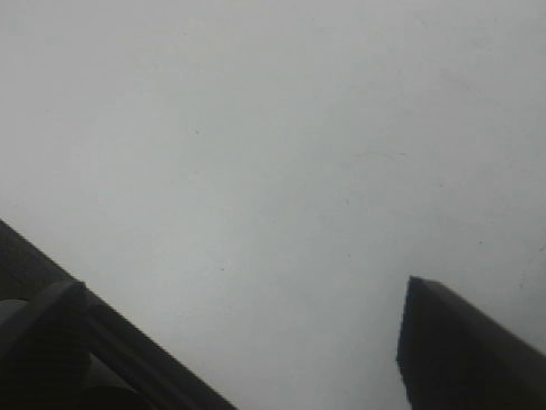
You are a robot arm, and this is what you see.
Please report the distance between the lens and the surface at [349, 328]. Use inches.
12.6 in
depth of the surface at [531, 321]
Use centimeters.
30.6 cm
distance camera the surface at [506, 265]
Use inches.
12.3 in
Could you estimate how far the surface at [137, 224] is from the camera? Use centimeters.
34.8 cm
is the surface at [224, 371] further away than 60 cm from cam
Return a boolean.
false
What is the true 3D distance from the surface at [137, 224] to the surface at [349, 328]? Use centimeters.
14.1 cm
